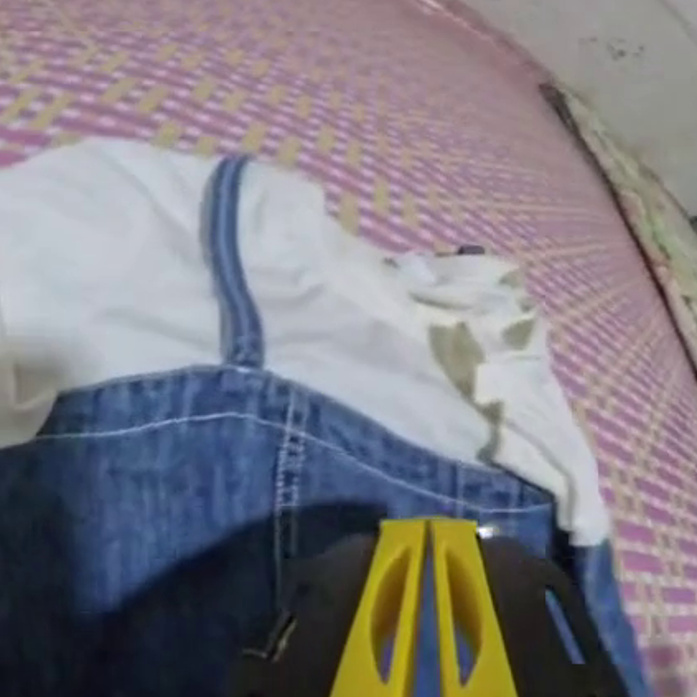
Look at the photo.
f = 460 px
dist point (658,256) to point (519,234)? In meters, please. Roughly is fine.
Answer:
About 0.53m.
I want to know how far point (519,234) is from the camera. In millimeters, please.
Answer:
The camera is 486mm from point (519,234).
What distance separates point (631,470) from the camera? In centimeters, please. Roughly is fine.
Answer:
It's about 35cm away.
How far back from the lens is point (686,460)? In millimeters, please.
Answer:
I'd say 436mm.
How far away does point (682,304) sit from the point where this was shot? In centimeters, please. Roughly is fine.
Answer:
It's roughly 73cm from the lens.
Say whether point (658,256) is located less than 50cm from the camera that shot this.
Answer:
no
